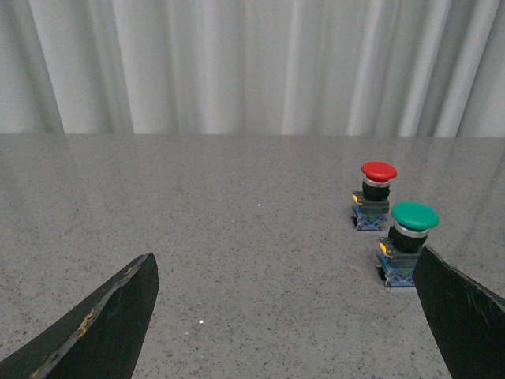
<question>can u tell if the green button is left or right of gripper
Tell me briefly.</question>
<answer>Looks like right.</answer>
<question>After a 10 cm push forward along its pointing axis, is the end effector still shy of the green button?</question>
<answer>yes</answer>
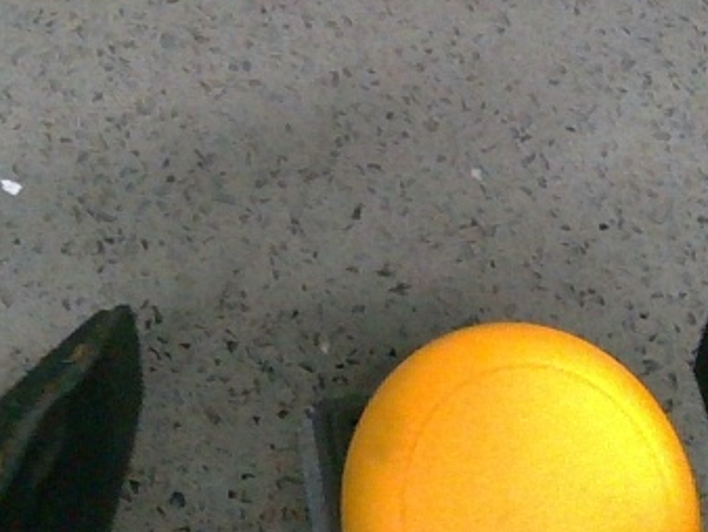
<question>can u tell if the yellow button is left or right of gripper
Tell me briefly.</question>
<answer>Looks like right.</answer>
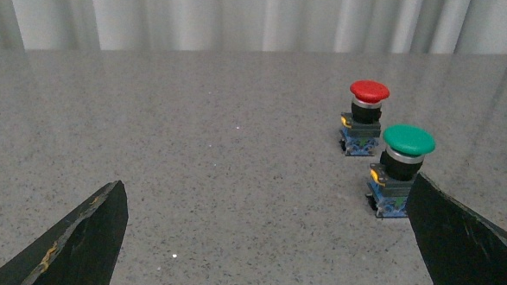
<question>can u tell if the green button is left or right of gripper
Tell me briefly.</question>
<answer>Looks like right.</answer>
